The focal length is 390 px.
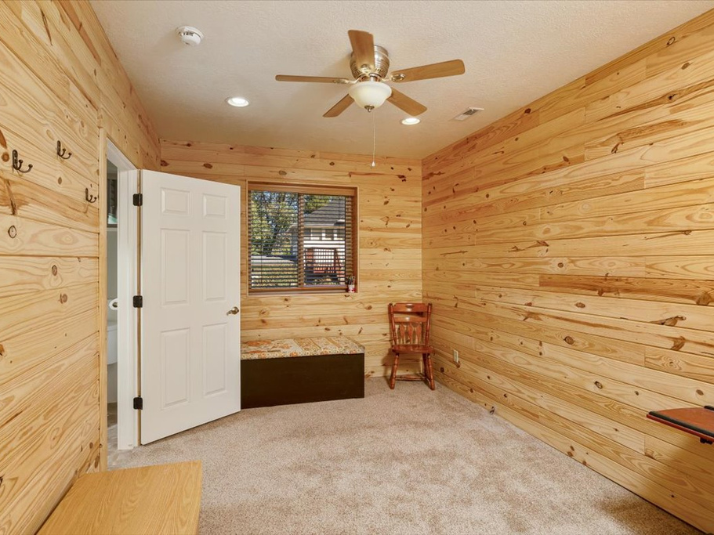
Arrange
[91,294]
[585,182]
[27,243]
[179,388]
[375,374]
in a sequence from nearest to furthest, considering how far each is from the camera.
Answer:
[27,243]
[91,294]
[585,182]
[179,388]
[375,374]

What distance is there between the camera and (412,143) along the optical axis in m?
4.12

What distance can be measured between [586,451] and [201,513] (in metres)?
2.41

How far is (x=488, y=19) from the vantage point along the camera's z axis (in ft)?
6.56

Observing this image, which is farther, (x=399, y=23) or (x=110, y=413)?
(x=110, y=413)

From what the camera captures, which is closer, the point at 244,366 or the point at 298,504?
the point at 298,504

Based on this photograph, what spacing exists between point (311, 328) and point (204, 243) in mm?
1628

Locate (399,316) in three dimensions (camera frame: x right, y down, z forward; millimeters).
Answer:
(490, 576, 4489)

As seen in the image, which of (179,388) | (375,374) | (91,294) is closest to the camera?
(91,294)

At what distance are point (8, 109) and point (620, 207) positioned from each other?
2.88 metres

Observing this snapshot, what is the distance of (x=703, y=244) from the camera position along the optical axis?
76.6 inches

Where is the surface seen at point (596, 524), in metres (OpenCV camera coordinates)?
(1.23, 1.32, 2.00)

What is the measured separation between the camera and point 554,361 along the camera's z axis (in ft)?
9.14

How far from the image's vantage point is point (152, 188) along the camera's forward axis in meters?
2.84

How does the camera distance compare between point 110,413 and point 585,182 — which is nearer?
point 585,182

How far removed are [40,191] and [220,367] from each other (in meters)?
2.27

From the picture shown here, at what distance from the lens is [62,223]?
1.55 meters

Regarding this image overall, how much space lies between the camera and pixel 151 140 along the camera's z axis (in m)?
3.46

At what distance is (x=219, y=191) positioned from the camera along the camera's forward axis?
3304 mm

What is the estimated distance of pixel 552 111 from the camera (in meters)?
2.84

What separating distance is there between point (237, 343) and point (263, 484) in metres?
1.38

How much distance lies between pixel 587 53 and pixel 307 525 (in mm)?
3097

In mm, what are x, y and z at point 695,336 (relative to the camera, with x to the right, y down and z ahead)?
(1712, 350, 1976)
